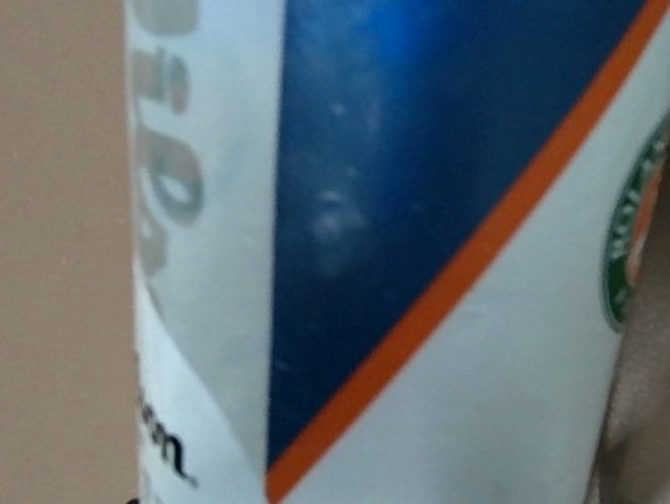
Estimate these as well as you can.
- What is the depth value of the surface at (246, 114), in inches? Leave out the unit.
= 3.3
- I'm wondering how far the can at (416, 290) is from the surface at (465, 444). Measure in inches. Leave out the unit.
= 0.9
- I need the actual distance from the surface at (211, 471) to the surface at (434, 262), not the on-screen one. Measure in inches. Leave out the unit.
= 1.8
